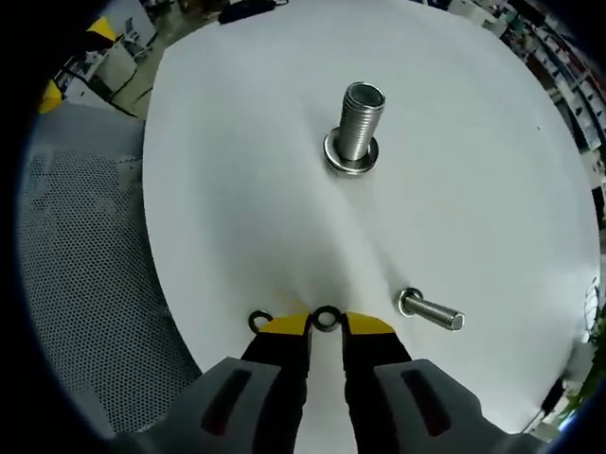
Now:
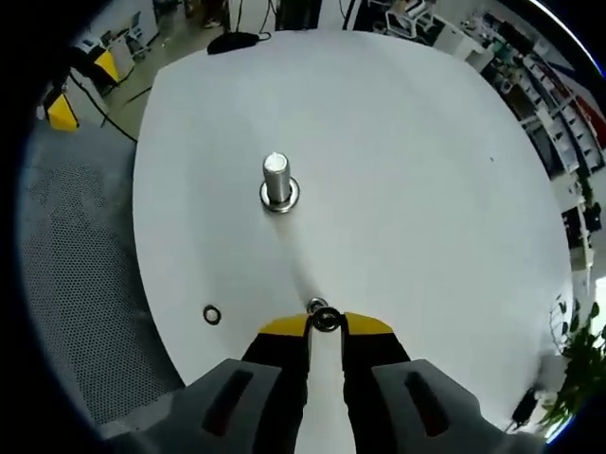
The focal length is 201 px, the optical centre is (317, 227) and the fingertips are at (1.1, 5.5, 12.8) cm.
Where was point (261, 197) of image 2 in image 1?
[326, 154]
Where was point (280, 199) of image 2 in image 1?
[356, 155]
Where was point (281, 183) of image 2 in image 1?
[362, 131]
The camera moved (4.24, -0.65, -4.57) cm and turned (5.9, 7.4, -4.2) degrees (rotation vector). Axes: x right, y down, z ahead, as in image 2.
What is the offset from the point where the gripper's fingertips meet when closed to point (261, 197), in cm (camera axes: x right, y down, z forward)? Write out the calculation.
In image 1: (326, 154)
Lens distortion: small
Corrected for the turn = (326, 154) rotated by (-5.9, -7.4, 4.2) degrees = (305, 176)
Shift in x = 305 - 261 = 44 px
Pixels from centre = 305 - 317 = -12 px
Depth = (focal length · move right - pixels from centre · move ahead) / shift = (201 · 4.24 - (-12) · (-4.57)) / 44 = (852.24 - 54.84) / 44 = 797.4 / 44 = 18.1 cm
Right of the camera ≈ -5.2 cm
Down from the camera ≈ -2.8 cm
From the fingertips = (right, down, depth) - fingertips = (-5.2, -2.8, 18.1) - (1.1, 5.5, 12.8) = (-6.3, -8.3, 5.3) cm
Between the fingers? no
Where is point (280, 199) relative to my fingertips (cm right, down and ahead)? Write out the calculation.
In image 1: (356, 155)
Lens distortion: small
Corrected for the turn = (356, 155) rotated by (-5.9, -7.4, 4.2) degrees = (333, 181)
Shift in x = 333 - 280 = 53 px
Pixels from centre = 333 - 317 = 16 px
Depth = (focal length · move right - pixels from centre · move ahead) / shift = (201 · 4.24 - 16 · (-4.57)) / 53 = (852.24 - (-73.12)) / 53 = 925.36 / 53 = 17.5 cm
Right of the camera = (x - centre x) · depth / focal length = (280 - 317) · 17.5 / 201 = -3.2 cm
Down from the camera = (y - centre y) · depth / focal length = (199 - 227) · 17.5 / 201 = -2.4 cm
From the fingertips = (right, down, depth) - fingertips = (-3.2, -2.4, 17.5) - (1.1, 5.5, 12.8) = (-4.3, -7.9, 4.7) cm
Between the fingers? no
